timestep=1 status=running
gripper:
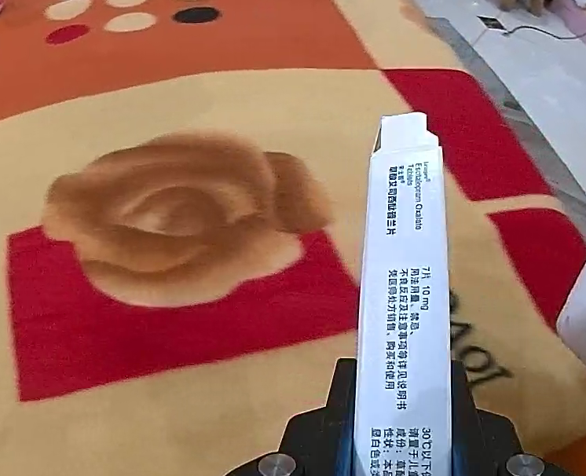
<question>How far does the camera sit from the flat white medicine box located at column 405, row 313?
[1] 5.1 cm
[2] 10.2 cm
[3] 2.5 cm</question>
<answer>2</answer>
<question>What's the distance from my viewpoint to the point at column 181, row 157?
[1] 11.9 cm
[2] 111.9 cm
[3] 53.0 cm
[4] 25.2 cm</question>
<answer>4</answer>
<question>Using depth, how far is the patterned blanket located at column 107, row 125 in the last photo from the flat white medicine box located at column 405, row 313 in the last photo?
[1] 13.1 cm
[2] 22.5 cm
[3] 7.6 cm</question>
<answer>2</answer>
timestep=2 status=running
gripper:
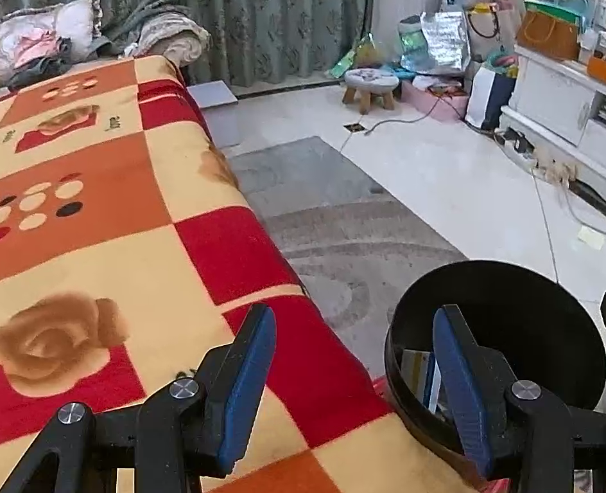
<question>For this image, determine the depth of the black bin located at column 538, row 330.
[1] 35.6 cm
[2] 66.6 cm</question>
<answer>1</answer>
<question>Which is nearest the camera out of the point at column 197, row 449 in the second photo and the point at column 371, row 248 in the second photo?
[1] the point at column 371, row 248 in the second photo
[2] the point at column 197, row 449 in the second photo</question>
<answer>2</answer>
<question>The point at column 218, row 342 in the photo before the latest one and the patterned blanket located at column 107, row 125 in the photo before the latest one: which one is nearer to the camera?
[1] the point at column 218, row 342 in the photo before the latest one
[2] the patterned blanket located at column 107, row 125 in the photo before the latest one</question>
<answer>1</answer>
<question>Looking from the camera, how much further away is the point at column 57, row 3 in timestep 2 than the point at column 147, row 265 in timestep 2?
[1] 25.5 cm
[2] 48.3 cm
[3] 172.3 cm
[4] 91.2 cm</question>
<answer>4</answer>
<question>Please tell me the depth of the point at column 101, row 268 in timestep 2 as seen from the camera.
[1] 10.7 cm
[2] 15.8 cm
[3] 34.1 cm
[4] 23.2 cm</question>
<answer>3</answer>
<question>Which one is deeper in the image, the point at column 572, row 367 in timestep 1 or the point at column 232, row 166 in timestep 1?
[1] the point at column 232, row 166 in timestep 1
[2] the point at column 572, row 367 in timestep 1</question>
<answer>1</answer>
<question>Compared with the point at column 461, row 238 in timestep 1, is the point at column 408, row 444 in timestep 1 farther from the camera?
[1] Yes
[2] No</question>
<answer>2</answer>
